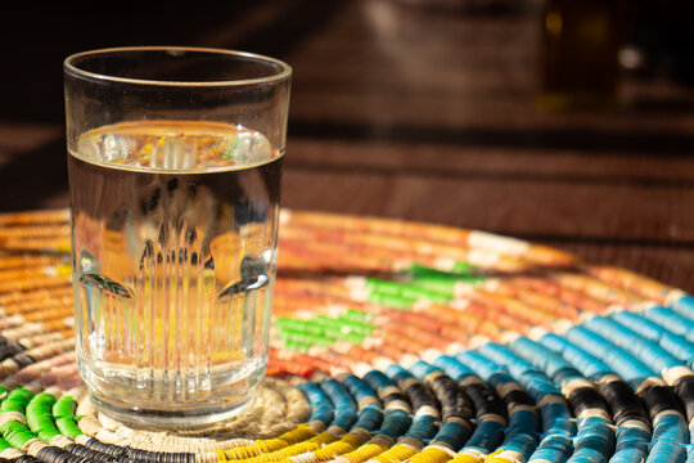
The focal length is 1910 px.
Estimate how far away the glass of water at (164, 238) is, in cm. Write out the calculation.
Edge pixels: (171, 47), (171, 428)
Actual size: about 12.7 cm
Size in pixels = 428 - 47 = 381 px
Depth = focal length * actual size / size in pixels = 1910 * 12.7 / 381 = 63.7 cm
